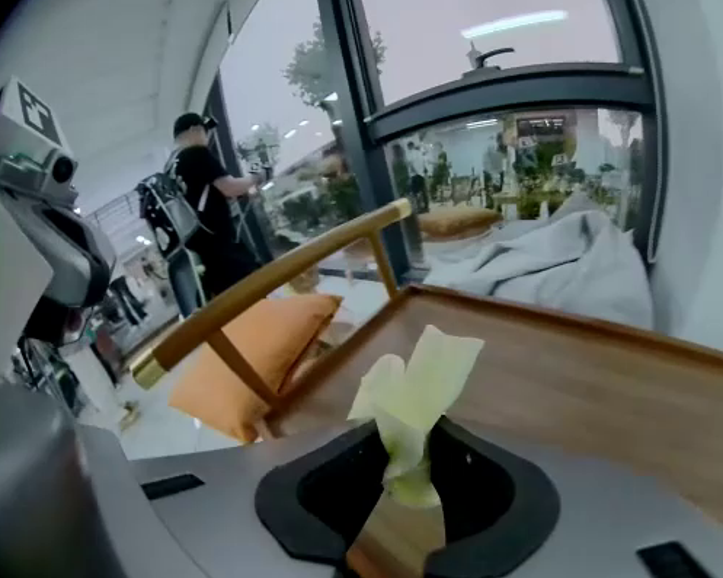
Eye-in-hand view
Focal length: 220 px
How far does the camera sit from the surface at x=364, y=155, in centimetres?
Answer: 76.9 cm
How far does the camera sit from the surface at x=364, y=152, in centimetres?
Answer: 76.6 cm
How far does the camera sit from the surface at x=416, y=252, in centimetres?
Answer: 103.6 cm
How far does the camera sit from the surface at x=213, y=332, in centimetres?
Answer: 19.8 cm
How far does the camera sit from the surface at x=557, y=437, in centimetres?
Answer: 10.0 cm
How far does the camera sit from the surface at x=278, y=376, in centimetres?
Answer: 49.9 cm
